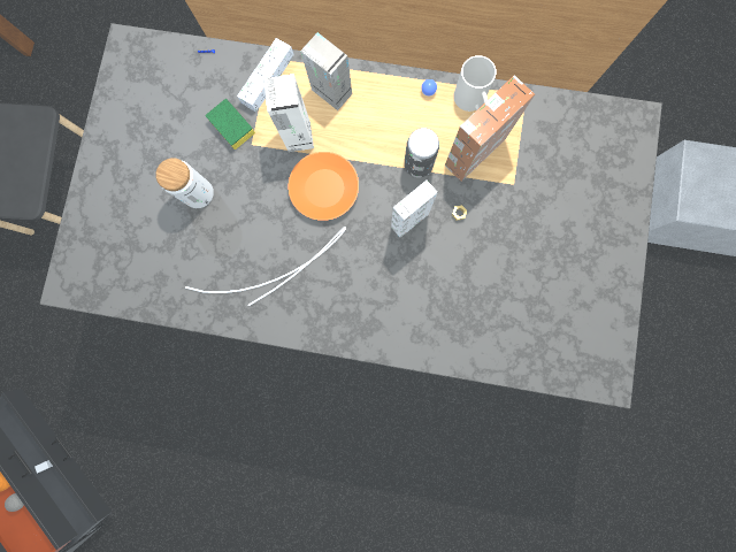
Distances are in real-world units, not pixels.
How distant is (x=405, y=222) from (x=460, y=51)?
0.948 metres

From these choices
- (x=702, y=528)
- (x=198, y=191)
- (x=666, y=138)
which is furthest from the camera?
(x=666, y=138)

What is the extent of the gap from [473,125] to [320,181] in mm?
409

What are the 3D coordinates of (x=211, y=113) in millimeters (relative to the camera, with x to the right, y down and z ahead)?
(-400, -414, 1135)

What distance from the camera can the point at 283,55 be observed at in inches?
44.89

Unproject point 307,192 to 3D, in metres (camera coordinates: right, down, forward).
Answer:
(-0.153, -0.212, 1.133)

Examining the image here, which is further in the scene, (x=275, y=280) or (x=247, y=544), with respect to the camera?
(x=247, y=544)

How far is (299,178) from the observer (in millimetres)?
1129

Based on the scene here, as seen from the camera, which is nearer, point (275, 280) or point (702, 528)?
point (275, 280)

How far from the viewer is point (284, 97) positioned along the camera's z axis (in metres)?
0.934

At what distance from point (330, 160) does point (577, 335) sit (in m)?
0.745

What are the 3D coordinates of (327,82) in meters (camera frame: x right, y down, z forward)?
(-0.096, -0.455, 1.046)

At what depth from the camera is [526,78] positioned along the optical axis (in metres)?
1.675

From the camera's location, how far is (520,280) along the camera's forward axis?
3.596 feet

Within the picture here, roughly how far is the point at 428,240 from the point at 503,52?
34.45 inches

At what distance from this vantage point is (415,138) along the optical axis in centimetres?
100.5

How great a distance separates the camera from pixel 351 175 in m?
1.121

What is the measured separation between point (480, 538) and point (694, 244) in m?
1.551

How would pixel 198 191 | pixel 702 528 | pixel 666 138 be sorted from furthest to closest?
pixel 666 138 → pixel 702 528 → pixel 198 191

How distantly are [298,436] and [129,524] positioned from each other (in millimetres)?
817

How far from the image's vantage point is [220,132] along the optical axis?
1.129m

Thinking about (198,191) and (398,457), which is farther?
(398,457)

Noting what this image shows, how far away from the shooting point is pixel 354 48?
1.674m
